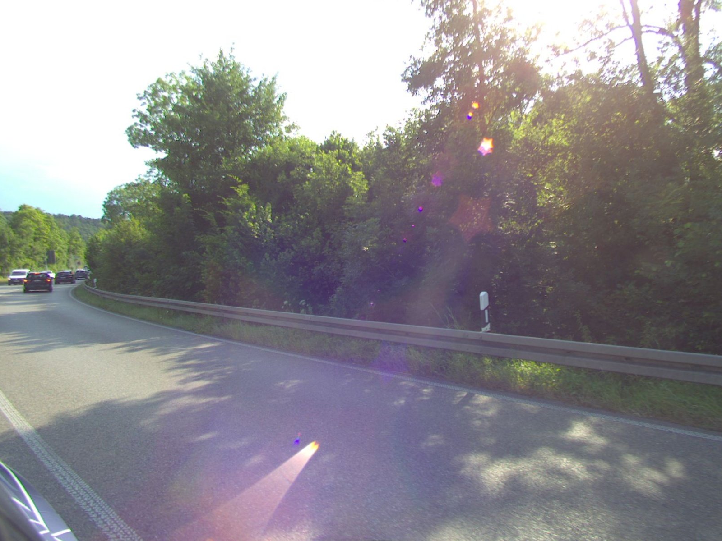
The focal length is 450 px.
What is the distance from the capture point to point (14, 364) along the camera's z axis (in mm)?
7988

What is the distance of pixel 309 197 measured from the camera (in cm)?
1766

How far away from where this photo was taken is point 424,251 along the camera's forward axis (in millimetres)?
10233

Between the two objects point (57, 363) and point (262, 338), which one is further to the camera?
point (262, 338)

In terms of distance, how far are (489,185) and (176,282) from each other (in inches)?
569

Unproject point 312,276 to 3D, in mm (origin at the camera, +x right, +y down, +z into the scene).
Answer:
(-1533, 170, 14364)

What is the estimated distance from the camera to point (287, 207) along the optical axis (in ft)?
62.3

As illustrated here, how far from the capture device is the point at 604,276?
10220mm

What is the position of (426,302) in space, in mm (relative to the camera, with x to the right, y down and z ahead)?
(1358, 648, 9295)

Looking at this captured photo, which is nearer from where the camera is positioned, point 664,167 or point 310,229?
point 664,167

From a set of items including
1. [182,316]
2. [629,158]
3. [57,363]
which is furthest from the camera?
[182,316]

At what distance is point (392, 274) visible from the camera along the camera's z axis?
10.2 metres

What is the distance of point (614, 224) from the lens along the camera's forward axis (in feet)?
33.2

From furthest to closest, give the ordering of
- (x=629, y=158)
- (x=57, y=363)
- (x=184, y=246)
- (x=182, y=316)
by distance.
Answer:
1. (x=184, y=246)
2. (x=182, y=316)
3. (x=629, y=158)
4. (x=57, y=363)

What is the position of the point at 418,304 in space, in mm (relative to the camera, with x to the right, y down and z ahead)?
(1117, 633, 8732)

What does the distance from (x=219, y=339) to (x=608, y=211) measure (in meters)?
9.35

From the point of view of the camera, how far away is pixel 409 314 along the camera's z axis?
9234 mm

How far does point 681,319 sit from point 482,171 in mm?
4133

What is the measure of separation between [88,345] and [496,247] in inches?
364

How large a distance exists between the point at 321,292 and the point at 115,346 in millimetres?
5682

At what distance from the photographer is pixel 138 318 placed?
52.4ft

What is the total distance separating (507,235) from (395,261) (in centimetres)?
268

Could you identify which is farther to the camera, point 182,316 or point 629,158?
point 182,316
